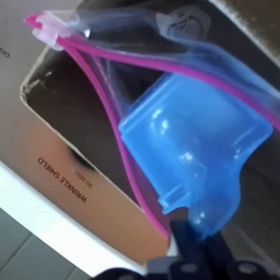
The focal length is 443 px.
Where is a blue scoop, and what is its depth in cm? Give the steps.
Position in the image: (193, 128)
Edges: (129, 113), (239, 178)
Size in the image = sqrt((239 - 129)^2 + (178 - 113)^2) = 128 px
True size ≈ 4.6 cm
Distance = focal length * true size / size in the image = 443 * 4.6 / 128 = 15.9 cm
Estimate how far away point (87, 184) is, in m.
0.36
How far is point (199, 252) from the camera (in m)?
0.14
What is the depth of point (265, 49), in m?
0.18
